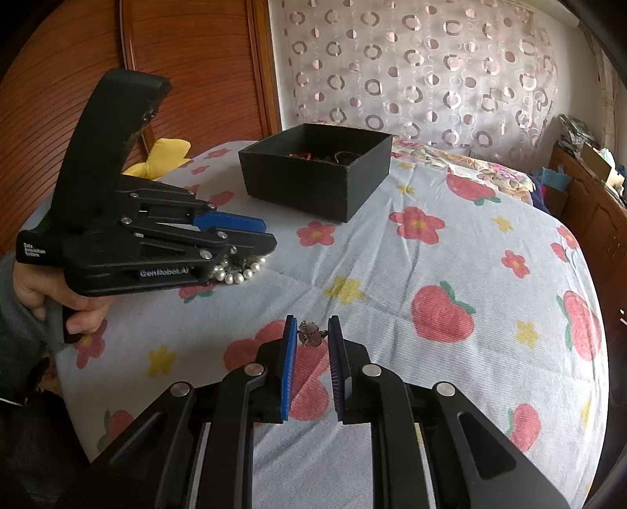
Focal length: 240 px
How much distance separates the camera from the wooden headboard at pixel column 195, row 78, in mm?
685 millimeters.
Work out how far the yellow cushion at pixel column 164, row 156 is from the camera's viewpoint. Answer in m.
Depth: 0.552 meters.
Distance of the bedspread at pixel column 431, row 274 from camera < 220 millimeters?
Yes
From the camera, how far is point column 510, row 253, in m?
Approximately 0.175 meters.
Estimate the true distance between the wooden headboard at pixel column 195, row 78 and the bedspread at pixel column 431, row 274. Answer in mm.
My estimate is 1089 millimeters.
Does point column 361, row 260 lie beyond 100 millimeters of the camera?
Yes
